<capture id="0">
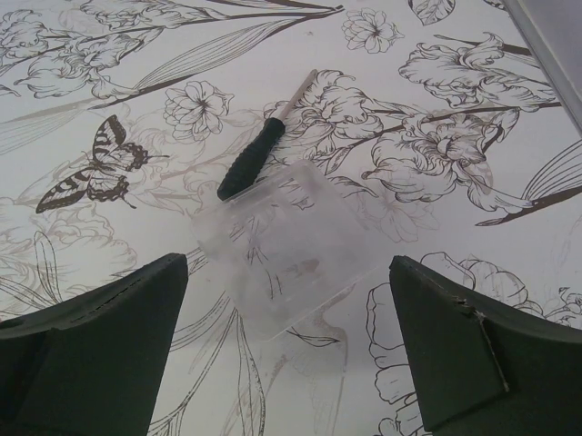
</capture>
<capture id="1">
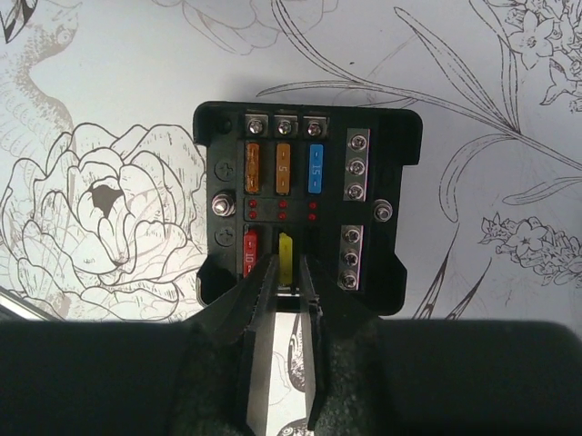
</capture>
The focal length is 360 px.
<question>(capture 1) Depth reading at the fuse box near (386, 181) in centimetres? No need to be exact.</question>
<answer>~15 cm.</answer>
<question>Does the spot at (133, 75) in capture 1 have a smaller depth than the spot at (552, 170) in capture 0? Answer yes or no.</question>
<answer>Yes.</answer>
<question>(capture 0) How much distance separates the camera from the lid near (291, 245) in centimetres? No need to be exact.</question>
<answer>~23 cm.</answer>
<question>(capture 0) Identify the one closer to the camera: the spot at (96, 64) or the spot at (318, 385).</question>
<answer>The spot at (318, 385).</answer>
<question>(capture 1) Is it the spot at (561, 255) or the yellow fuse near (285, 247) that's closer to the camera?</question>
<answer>The yellow fuse near (285, 247).</answer>
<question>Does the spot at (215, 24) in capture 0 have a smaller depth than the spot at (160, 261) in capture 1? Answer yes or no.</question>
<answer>No.</answer>
